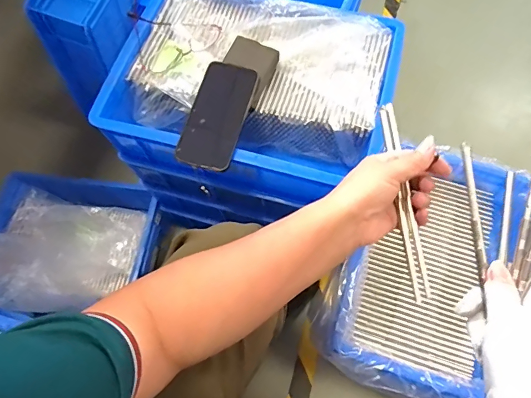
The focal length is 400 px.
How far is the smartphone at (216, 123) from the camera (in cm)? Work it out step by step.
Edge pixels: (234, 65), (198, 168)
Real size across the view ≈ 15.1 cm
Apparent size = √((234 - 198)² + (168 - 65)²) = 109 px
Distance = focal length · real size / apparent size = 400 · 15.1 / 109 = 55.4 cm
